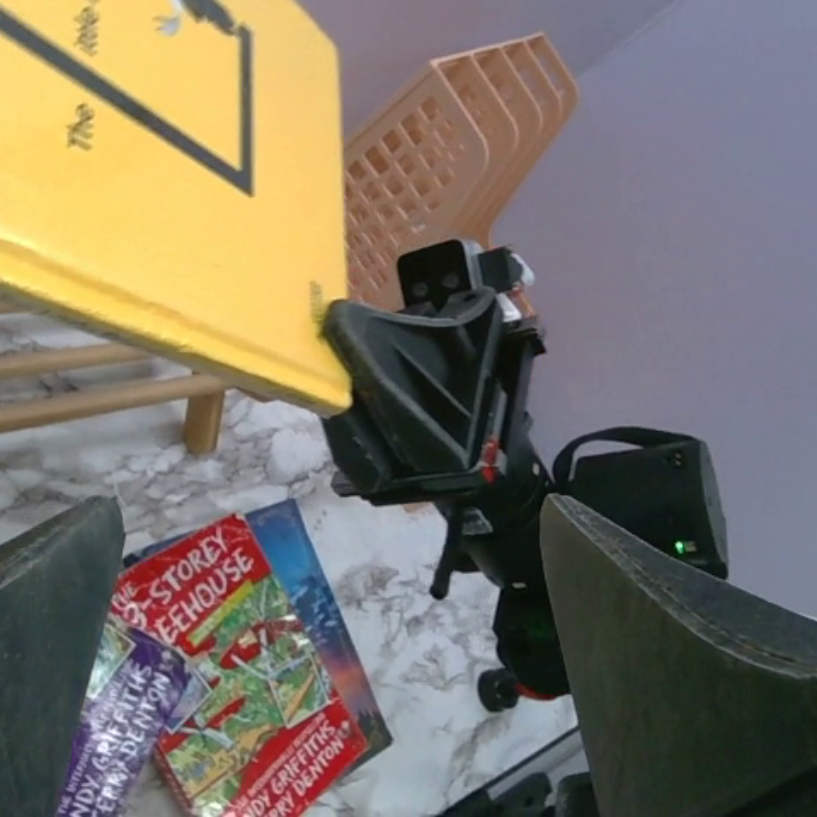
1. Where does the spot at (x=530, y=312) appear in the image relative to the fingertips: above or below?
above
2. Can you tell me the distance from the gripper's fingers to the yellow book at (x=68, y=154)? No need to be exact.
0.10 meters
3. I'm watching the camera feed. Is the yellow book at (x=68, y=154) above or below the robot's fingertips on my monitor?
above
